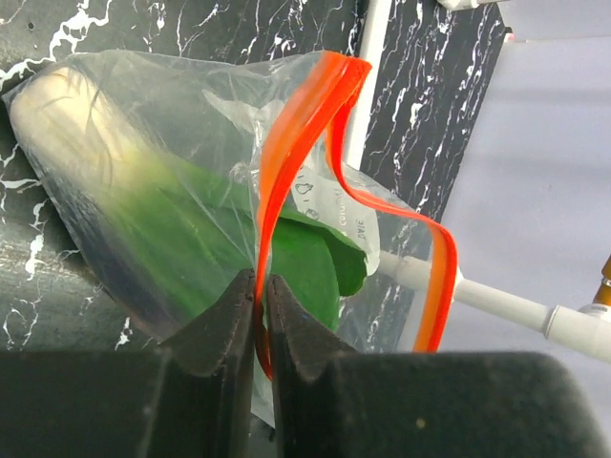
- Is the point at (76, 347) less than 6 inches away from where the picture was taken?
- Nope
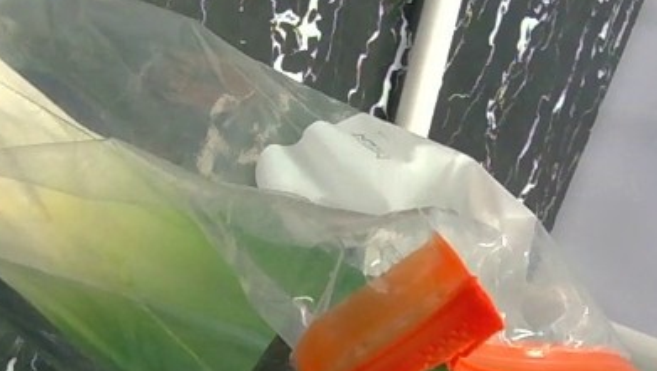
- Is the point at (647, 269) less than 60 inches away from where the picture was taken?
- Yep
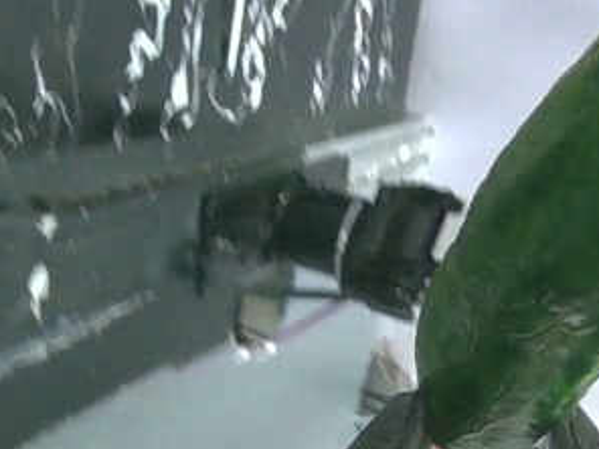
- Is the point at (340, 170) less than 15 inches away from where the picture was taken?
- Nope
